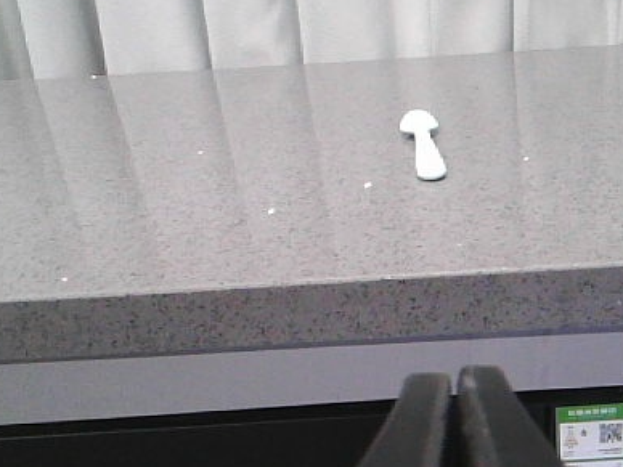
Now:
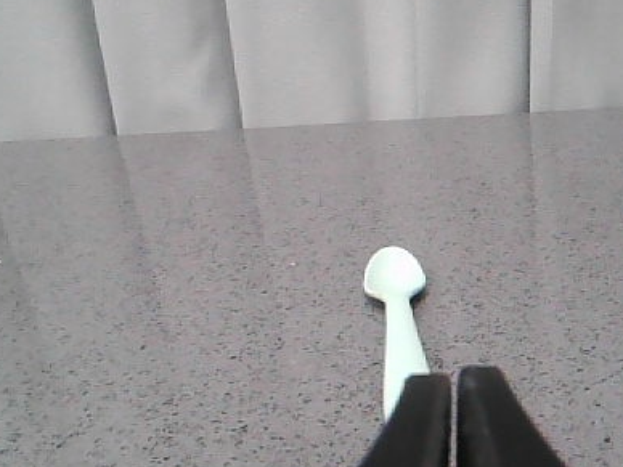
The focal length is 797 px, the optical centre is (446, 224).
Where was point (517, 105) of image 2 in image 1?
[504, 46]
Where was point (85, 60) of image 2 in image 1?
[191, 14]
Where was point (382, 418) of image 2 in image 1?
[415, 178]
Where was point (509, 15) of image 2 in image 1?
out of view
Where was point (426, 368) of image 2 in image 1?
[438, 158]
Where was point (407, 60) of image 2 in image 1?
[423, 14]
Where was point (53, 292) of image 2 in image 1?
[209, 141]
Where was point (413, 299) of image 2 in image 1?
[430, 138]
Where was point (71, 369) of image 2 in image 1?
[237, 167]
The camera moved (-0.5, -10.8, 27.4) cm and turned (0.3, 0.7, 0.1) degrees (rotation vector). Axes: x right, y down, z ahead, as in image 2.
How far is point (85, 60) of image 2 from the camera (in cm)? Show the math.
Same point in image 1: (191, 14)
Lens distortion: small
Without the rotation = (191, 14) rotated by (-0.3, -0.7, -0.1) degrees = (180, 18)
Disparity in x = 180 − 85 = 95 px
Pixels from centre = 180 − 446 = -266 px
Depth = (focal length × move right − pixels from centre × move ahead) ÷ disparity = (797 × (-0.5) − (-266) × 27.4) ÷ 95 = (-398.5 − (-7288.4)) ÷ 95 = 6889.9 ÷ 95 = 72.5 cm
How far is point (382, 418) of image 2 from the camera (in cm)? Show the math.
Same point in image 1: (415, 178)
Lens distortion: small
Without the rotation = (415, 178) rotated by (-0.3, -0.7, -0.1) degrees = (405, 182)
Disparity in y = 182 − 418 = -236 px
Pixels from centre = 182 − 224 = -42 px
Depth = (focal length × move down − pixels from centre × move ahead) ÷ disparity = (797 × (-10.8) − (-42) × 27.4) ÷ (-236) = (-8607.6 − (-1150.8)) ÷ (-236) = -7456.8 ÷ (-236) = 31.6 cm
